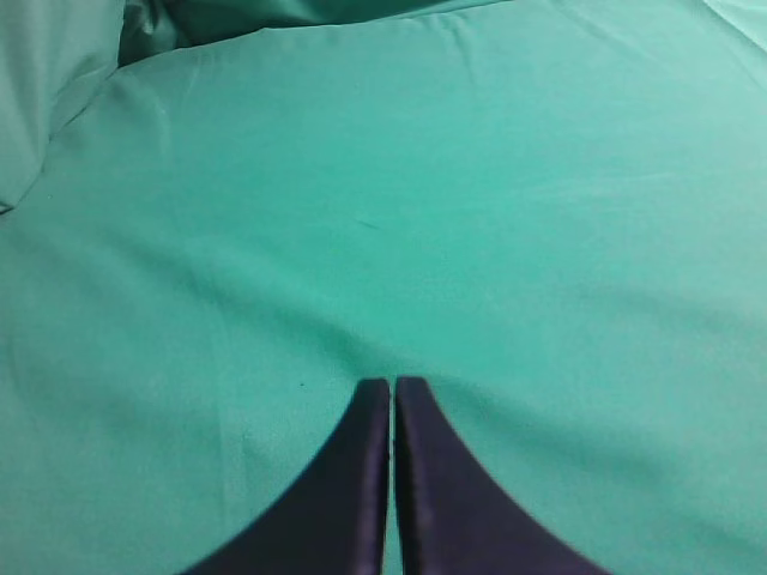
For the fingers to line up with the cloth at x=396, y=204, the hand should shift 0.4 centimetres right.
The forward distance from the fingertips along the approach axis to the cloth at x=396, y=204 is 25.5 centimetres.
